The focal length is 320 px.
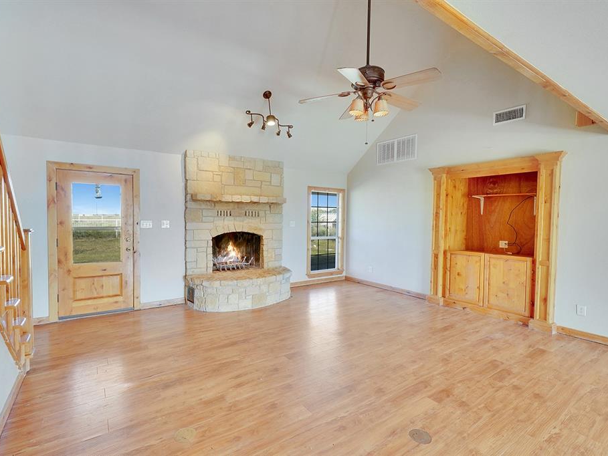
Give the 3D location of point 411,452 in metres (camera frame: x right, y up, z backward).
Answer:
(0.64, -1.35, -1.92)

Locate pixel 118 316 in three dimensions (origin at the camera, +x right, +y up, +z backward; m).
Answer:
(-2.62, -1.25, -4.31)

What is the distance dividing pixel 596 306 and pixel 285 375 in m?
3.67

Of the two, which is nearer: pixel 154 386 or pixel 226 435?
pixel 226 435

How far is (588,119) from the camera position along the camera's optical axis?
3695 mm

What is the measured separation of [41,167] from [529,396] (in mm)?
5724

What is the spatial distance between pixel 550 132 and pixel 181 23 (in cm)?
450

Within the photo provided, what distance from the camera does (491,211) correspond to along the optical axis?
5.21m

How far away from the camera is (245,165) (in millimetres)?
5465

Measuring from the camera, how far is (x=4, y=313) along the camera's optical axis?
211 centimetres

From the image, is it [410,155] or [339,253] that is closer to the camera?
[410,155]

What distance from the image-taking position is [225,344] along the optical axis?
343 centimetres

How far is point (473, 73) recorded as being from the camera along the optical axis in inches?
183

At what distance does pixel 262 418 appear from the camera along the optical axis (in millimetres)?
2199

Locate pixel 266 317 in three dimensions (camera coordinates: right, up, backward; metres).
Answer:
(-0.54, -1.26, -4.41)

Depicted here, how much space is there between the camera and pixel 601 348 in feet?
11.8

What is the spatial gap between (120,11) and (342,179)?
4873 mm

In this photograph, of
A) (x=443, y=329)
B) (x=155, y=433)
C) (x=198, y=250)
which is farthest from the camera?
(x=198, y=250)

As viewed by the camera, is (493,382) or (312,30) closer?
(493,382)

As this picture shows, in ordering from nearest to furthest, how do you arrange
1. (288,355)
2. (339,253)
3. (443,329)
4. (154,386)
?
(154,386) → (288,355) → (443,329) → (339,253)

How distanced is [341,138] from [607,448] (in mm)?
4937

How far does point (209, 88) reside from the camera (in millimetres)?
3989

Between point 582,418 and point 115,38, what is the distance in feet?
16.9
